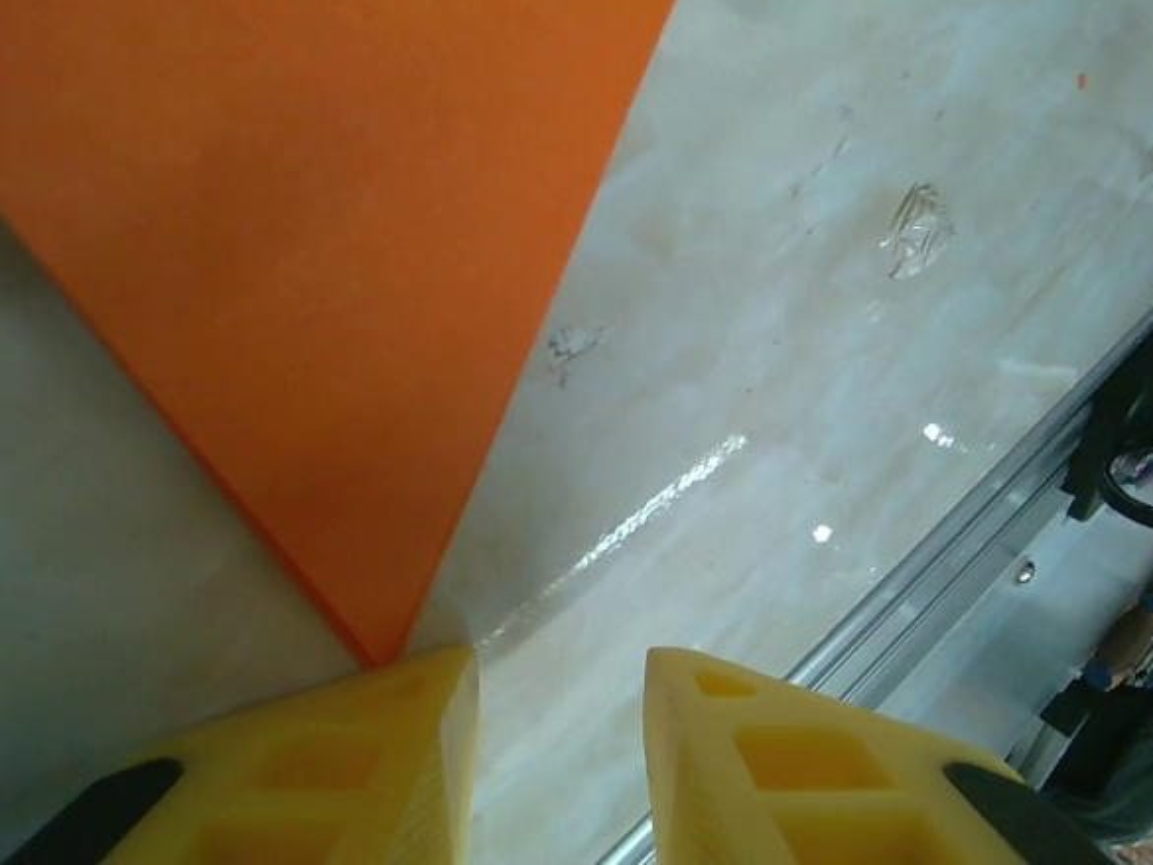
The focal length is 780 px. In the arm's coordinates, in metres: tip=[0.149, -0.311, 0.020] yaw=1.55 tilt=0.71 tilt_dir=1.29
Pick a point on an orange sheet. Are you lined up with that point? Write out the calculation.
Orange sheet: pixel (298, 154)
Where the gripper would land if lowered straight down: (522, 640)
Gap right in the picture ~ -0.016 m
Gap up in the picture ~ 0.065 m
Picture right, in the arm's axes = (cos(yaw), sin(yaw)) = (cos(1.55), sin(1.55)) = (0.021, 1.000)
Picture up, in the arm's axes = (-sin(yaw), cos(yaw)) = (-1.000, 0.021)
Move = gap right * picture right + gap up * picture up = -0.016 * (0.021, 1.000) + 0.065 * (-1.000, 0.021) = (-0.065, -0.015) m
Goal = tip + move = (0.149, -0.311) + (-0.065, -0.015) = (0.084, -0.326) m
Distance to move = sqrt((-0.065)**2 + (-0.015)**2) = 0.067 m
Lined up (within 0.02 m)? 0.067 >= 0.02, so no
